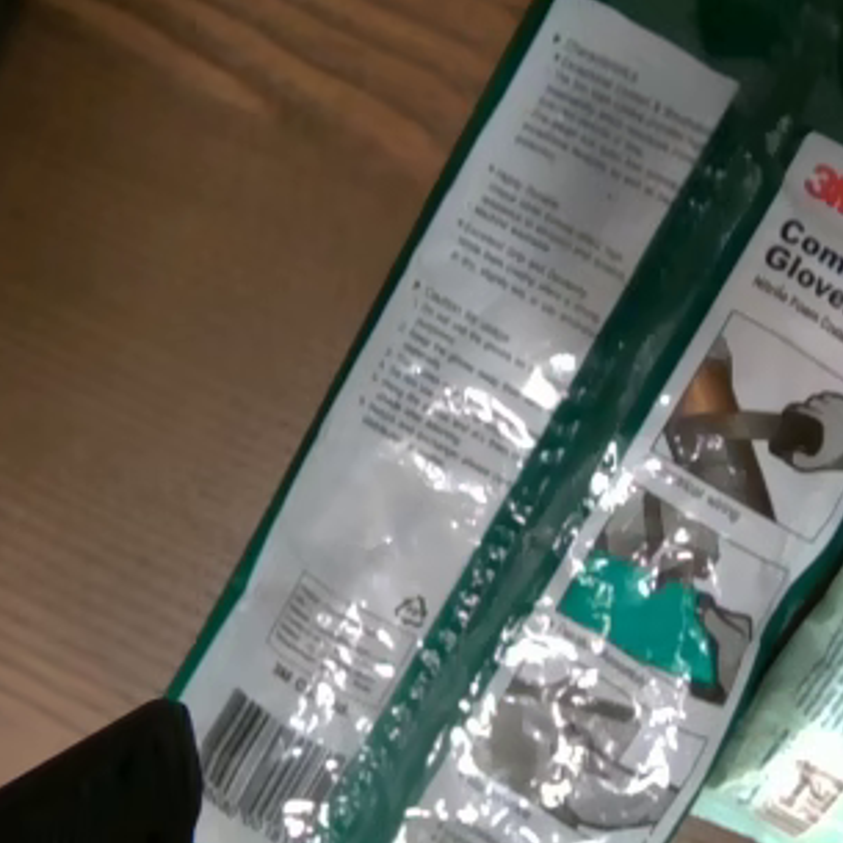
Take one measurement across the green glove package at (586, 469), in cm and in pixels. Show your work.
True size ≈ 12.8 cm
Edges: (365, 331), (801, 603)
Apparent size = √((801 - 365)² + (603 - 331)²) = 514 px
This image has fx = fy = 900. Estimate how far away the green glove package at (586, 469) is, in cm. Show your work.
Depth = focal length · true size / apparent size = 900 · 12.8 / 514 = 22.4 cm
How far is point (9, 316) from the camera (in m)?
0.239
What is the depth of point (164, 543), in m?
0.245
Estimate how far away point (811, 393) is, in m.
0.215
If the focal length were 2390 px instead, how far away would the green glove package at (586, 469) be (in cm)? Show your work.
Depth = focal length · true size / apparent size = 2390 · 12.8 / 514 = 59.5 cm
